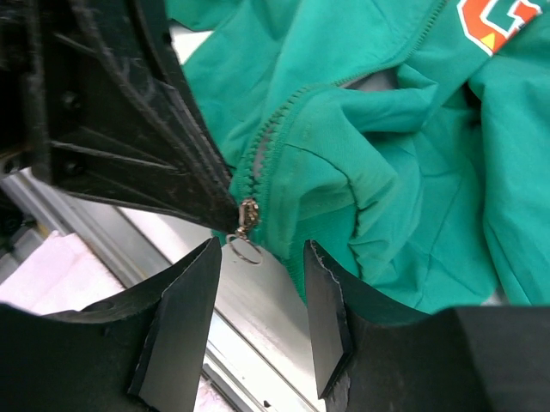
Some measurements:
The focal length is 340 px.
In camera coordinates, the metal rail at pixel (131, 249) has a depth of 29 cm.
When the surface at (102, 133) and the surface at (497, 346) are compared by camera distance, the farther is the surface at (102, 133).
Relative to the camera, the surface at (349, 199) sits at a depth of 15 cm.
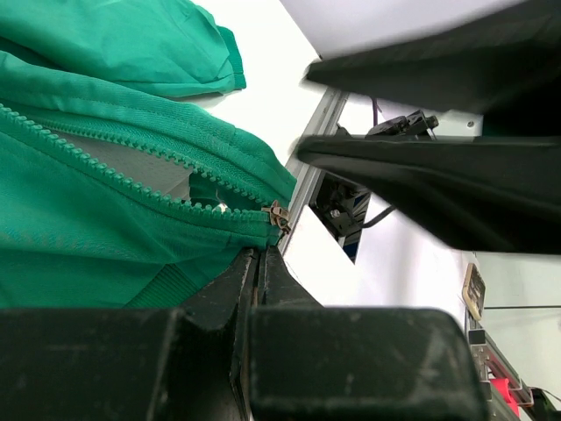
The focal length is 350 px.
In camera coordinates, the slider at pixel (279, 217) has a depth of 13 cm.
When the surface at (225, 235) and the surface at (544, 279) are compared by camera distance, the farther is the surface at (544, 279).
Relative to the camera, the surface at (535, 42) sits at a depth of 9 cm.
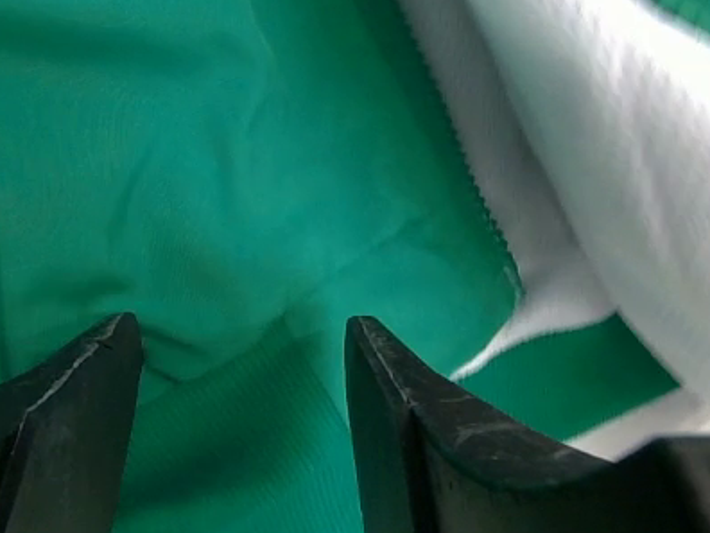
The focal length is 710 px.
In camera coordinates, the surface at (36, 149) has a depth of 13 cm.
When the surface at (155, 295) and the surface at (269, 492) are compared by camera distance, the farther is the surface at (269, 492).
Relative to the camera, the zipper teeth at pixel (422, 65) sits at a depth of 17 cm.
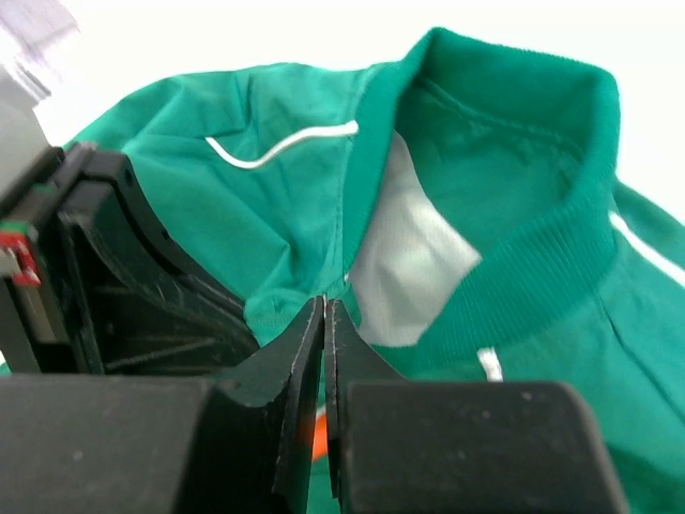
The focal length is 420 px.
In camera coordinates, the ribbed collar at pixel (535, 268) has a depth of 17 cm.
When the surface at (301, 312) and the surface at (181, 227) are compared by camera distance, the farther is the surface at (181, 227).
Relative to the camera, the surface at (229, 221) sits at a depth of 25 cm.
